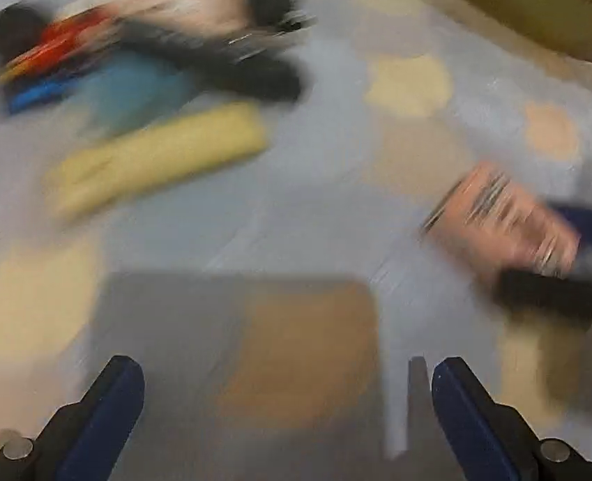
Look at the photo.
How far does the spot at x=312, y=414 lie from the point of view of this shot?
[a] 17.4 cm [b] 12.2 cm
[b] 12.2 cm
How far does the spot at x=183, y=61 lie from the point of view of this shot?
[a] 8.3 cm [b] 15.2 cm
[b] 15.2 cm
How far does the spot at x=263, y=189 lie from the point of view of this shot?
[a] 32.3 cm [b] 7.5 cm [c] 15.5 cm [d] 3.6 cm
[c] 15.5 cm
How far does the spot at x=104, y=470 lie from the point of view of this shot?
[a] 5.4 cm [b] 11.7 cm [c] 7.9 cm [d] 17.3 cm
[c] 7.9 cm
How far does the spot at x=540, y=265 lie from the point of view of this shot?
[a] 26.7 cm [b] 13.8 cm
[b] 13.8 cm
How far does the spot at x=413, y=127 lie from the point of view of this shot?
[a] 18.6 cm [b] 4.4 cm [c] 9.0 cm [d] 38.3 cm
[a] 18.6 cm
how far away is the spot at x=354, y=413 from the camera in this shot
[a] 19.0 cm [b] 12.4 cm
[b] 12.4 cm
